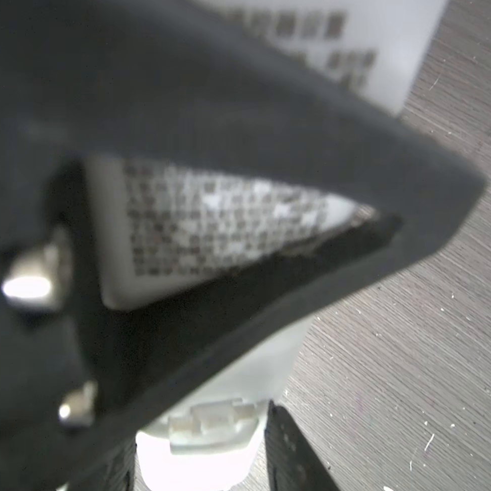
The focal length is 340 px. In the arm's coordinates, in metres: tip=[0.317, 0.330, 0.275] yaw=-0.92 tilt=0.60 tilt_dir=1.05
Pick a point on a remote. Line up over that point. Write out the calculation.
Remote: at (192, 473)
Where the gripper would land: (200, 423)
Error right in the picture ≈ -0.007 m
Error up in the picture ≈ -0.025 m
Picture right, in the arm's axes = (cos(yaw), sin(yaw)) = (cos(-0.92), sin(-0.92)) = (0.606, -0.796)
Picture up, in the arm's axes = (-sin(yaw), cos(yaw)) = (0.796, 0.606)
Move = error right · picture right + error up · picture up = -0.007 · (0.606, -0.796) + (-0.025) · (0.796, 0.606) = (-0.024, -0.010) m
Target = tip + move = (0.317, 0.330) + (-0.024, -0.010) = (0.293, 0.320) m
Length of the move = √((-0.024)² + (-0.010)²) = 0.026 m
Lined up before moving (within 0.02 m)? 0.026 ≥ 0.02, so no
